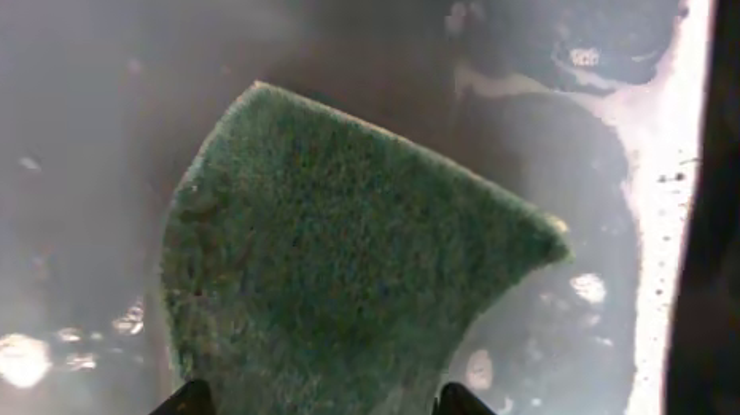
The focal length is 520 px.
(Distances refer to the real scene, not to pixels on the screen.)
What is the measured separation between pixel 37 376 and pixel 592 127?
0.133 meters

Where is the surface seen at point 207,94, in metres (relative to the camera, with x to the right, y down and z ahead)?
(-0.035, -0.024, 0.109)

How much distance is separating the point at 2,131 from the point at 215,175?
0.149 feet

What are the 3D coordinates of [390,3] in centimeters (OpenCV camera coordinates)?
(0.4, -4.4, 11.3)

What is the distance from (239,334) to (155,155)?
4.2cm

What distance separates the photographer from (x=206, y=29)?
10.8cm

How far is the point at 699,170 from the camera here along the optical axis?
0.123m

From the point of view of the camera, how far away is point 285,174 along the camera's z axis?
10.7 centimetres

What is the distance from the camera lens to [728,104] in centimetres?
12.2

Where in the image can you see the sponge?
[338, 290]

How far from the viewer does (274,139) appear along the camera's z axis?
0.353 feet

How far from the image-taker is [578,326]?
12.0 centimetres

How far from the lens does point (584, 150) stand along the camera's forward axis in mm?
120

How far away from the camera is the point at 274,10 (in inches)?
4.34
